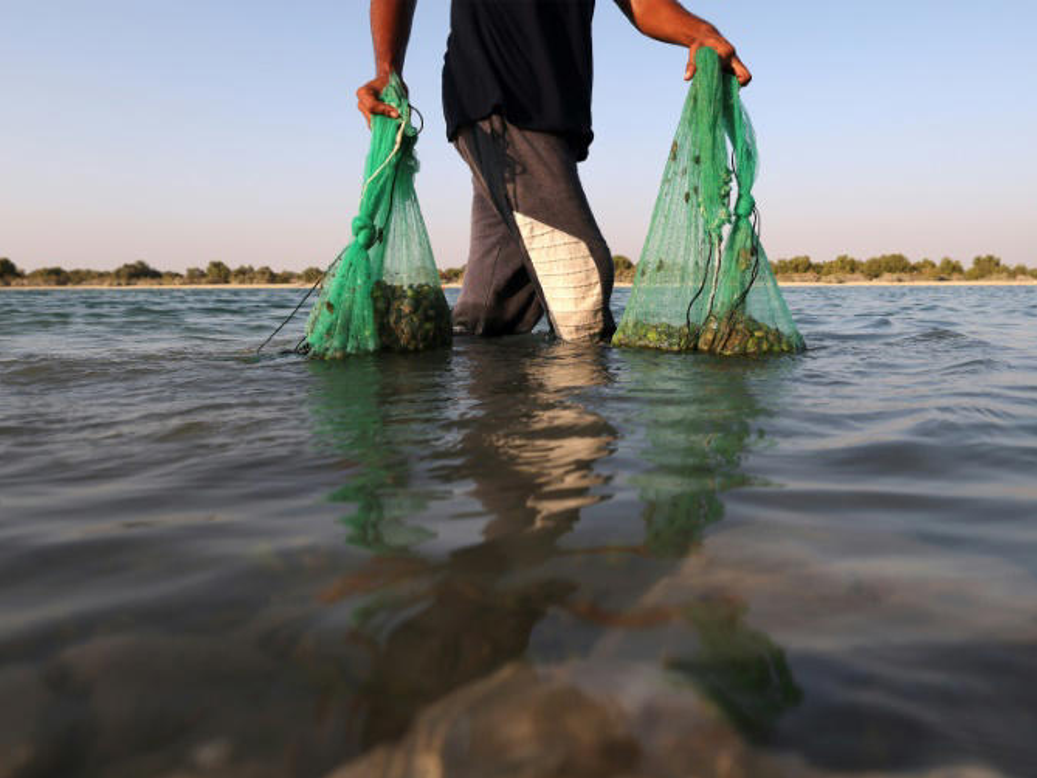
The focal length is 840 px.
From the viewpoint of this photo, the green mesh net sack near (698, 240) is 1.96 m away.
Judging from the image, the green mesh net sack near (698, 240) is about 0.70 m long.
